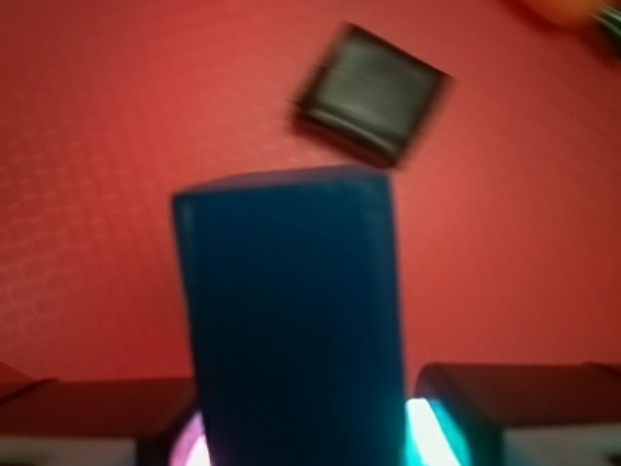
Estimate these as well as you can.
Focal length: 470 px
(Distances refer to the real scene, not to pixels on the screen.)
(1) Report the point-to-point distance between the spot at (265, 75) and the spot at (34, 368).
Solution: The distance separating the spot at (265, 75) and the spot at (34, 368) is roughly 175 mm.
(2) Report the point-to-point distance between the spot at (346, 112) and the spot at (274, 119).
Solution: The distance separating the spot at (346, 112) and the spot at (274, 119) is roughly 35 mm.
(3) Report the point-to-point distance between the spot at (305, 64) and the spot at (467, 350).
Solution: The distance separating the spot at (305, 64) and the spot at (467, 350) is roughly 159 mm.
(4) How far away from the viewer does the spot at (274, 119) sit?
Solution: The distance between the lens and the spot at (274, 119) is 218 mm.
(5) Can you tell how far the spot at (34, 368) is from the camera?
Solution: Measured from the camera, the spot at (34, 368) is 211 mm away.
